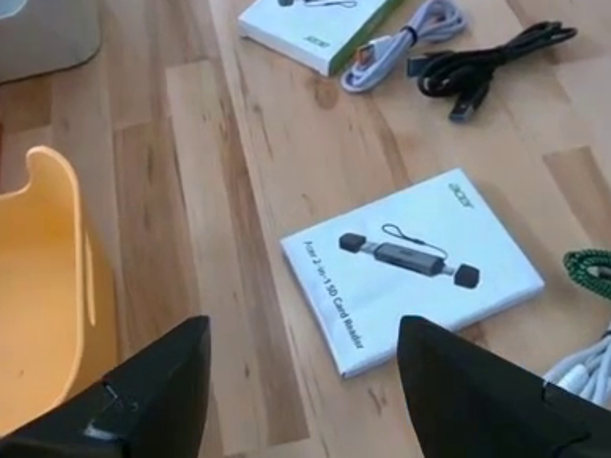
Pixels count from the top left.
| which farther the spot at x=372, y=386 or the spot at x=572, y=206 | the spot at x=572, y=206 |
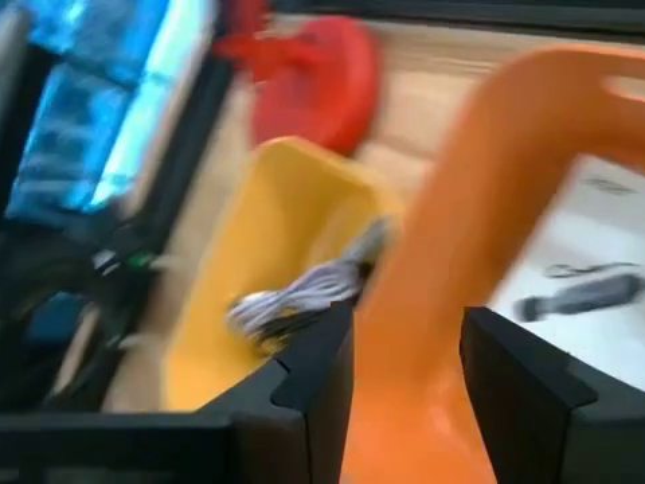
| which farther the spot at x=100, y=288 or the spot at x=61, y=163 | the spot at x=61, y=163 |
